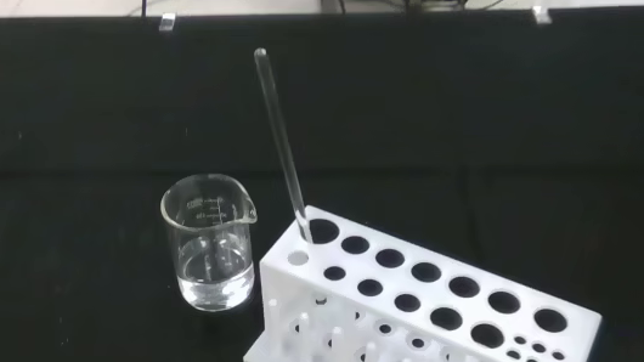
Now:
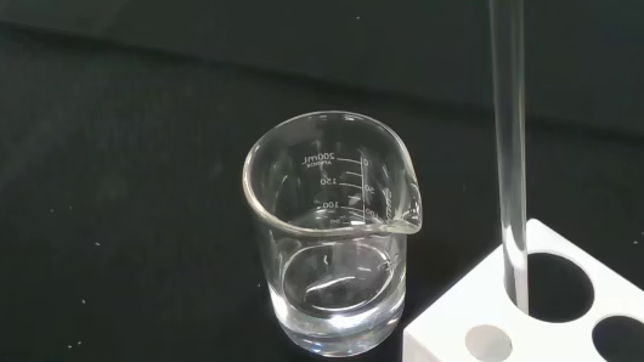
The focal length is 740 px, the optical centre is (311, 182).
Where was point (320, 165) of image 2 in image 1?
[195, 206]
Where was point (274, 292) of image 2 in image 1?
[182, 280]
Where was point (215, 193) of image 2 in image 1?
[125, 246]
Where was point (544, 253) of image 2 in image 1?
[315, 219]
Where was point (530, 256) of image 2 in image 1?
[309, 221]
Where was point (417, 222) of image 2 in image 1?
[254, 217]
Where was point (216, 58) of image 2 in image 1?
[99, 170]
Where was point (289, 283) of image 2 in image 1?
[192, 269]
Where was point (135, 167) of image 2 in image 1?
[66, 242]
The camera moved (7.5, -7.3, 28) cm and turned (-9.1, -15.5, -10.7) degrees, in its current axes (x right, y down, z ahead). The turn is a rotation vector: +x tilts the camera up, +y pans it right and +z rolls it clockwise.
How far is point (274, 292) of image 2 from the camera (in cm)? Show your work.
In image 1: (182, 280)
Lens distortion: small
Without the rotation = (182, 280) rotated by (9.1, 15.5, 10.7) degrees = (378, 155)
Parallax in y = 155 - 292 = -137 px
Pixels from centre = 155 - 182 = -27 px
Depth = (focal length * move down - pixels from centre * move ahead) / parallax = (740 * (-7.3) - (-27) * 28) / (-137) = (-5402 - (-756)) / (-137) = -4646 / (-137) = 33.9 cm
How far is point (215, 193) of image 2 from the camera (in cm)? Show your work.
In image 1: (125, 246)
Lens distortion: small
Without the rotation = (125, 246) rotated by (9.1, 15.5, 10.7) degrees = (331, 112)
Parallax in x = 331 - 215 = 116 px
Pixels from centre = 331 - 311 = 20 px
Depth = (focal length * move right - pixels from centre * move ahead) / parallax = (740 * 7.5 - 20 * 28) / 116 = (5550 - 560) / 116 = 4990 / 116 = 43.0 cm
